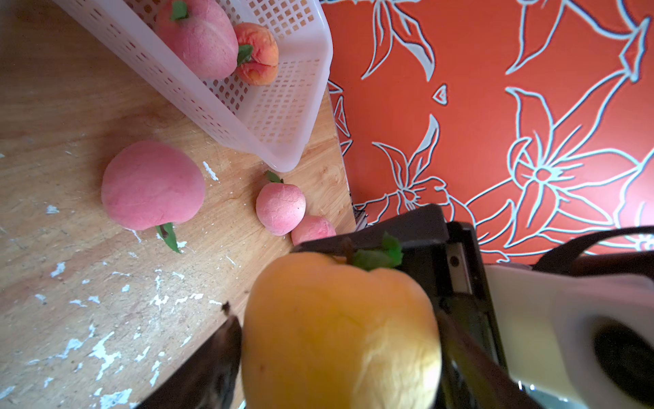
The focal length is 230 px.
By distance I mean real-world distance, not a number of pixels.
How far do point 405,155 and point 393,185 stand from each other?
92 millimetres

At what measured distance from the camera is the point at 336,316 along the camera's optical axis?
2.77 inches

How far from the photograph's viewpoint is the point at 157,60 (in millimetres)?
156

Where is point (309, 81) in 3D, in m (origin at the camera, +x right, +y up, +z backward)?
(-0.031, 0.163, -0.344)

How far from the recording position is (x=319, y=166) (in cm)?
53.0

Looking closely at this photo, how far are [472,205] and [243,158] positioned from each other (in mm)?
586

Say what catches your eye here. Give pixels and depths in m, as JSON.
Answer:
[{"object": "pale perforated basket", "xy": [275, 117], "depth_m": 0.322}, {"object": "yellow-orange peach", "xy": [336, 329], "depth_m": 0.068}]

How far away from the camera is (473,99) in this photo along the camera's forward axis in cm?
52.6

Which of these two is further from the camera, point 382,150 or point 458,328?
point 382,150

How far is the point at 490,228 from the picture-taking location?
62.5cm

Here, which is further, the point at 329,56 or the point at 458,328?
the point at 329,56

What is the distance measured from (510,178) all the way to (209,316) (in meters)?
0.67

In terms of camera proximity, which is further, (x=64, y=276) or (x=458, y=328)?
(x=64, y=276)

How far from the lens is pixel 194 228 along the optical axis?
0.28 meters

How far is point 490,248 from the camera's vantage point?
64.4 cm

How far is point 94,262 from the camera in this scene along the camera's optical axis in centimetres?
19.8

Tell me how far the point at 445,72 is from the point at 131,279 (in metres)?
0.65

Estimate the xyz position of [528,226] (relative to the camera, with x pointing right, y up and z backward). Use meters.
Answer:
(0.504, -0.069, -0.583)
